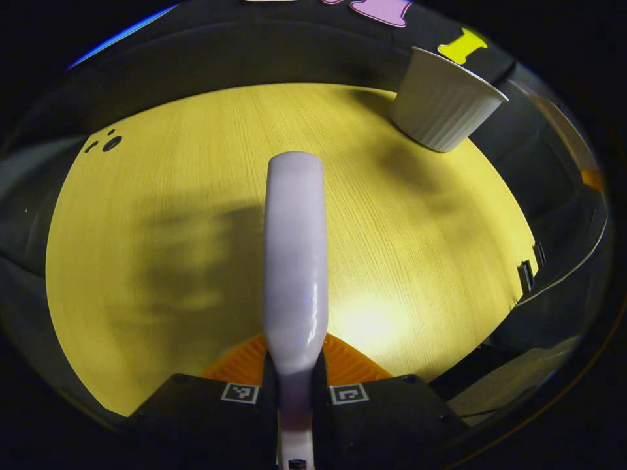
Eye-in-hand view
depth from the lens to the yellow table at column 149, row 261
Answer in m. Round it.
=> 0.16 m from the camera.
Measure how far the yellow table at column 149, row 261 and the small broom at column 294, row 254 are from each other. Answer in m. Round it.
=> Somewhere around 0.17 m.
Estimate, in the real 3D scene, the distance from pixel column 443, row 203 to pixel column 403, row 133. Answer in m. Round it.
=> 0.16 m
